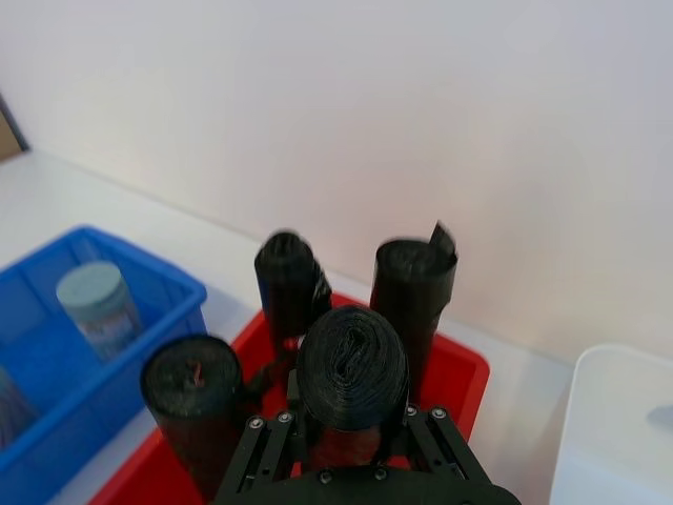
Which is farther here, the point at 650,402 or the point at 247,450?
the point at 650,402

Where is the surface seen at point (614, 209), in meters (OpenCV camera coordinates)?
(0.189, -0.029, 0.276)

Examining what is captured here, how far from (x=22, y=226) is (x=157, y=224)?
17.5 cm

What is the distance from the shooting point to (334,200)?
403mm

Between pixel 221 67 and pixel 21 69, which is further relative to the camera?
pixel 21 69

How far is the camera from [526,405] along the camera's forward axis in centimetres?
35.3

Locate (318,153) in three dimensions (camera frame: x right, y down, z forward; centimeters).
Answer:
(-1.4, -9.1, 38.0)

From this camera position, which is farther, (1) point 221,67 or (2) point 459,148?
(1) point 221,67

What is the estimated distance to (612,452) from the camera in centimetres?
30.4

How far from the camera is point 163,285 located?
0.376 m

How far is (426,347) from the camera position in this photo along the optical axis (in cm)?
27.0

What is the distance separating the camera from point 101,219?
543 mm

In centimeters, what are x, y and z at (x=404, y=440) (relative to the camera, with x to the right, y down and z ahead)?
(2.4, 6.3, 13.9)

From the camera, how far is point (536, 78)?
25.5 centimetres

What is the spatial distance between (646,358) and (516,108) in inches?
6.95

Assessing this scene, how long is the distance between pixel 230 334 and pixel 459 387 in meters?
0.217

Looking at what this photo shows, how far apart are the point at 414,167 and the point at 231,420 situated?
9.34 inches

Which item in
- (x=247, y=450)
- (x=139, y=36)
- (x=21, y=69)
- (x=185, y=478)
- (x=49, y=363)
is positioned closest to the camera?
(x=247, y=450)

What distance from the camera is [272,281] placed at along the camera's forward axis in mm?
250

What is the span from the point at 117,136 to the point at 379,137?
14.72 inches

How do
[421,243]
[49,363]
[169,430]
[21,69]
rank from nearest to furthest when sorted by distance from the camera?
[169,430] → [421,243] → [49,363] → [21,69]

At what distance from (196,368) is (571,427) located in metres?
0.279

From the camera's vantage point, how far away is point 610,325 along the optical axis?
330mm
